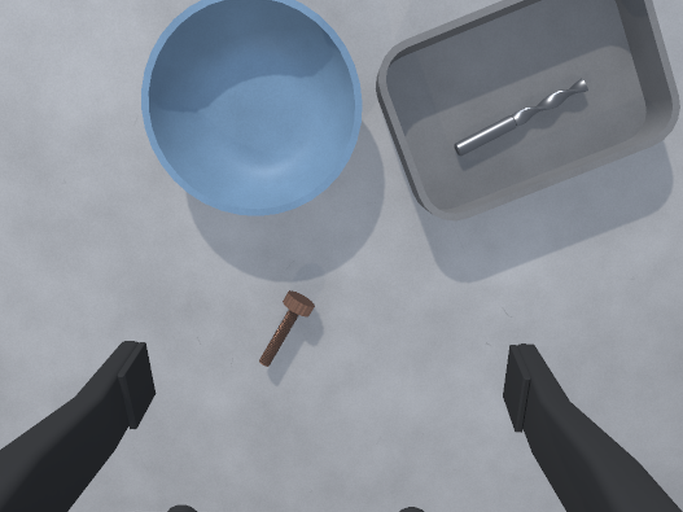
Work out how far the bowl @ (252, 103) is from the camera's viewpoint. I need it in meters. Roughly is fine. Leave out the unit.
0.24
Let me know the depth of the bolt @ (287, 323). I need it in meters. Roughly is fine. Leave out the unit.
0.26
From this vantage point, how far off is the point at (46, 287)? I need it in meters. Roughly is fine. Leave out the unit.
0.26
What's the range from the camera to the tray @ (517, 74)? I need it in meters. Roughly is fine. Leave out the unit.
0.24
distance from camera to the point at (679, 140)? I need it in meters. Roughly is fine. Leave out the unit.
0.25
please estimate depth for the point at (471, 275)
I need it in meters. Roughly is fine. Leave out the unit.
0.26
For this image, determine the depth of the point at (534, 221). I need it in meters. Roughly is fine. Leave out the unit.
0.26
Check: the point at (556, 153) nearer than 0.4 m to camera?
yes
